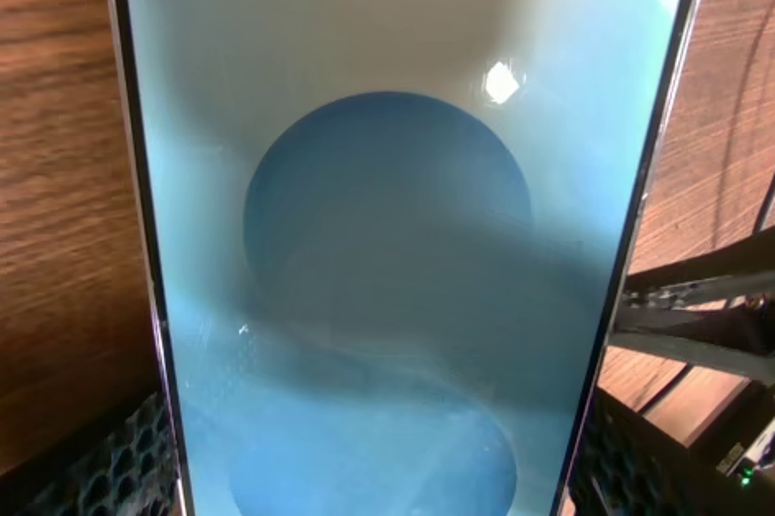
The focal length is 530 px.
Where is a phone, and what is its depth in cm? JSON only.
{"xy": [397, 81], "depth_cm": 6.4}
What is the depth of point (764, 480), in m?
0.394
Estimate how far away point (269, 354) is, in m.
0.079
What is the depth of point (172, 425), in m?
0.086
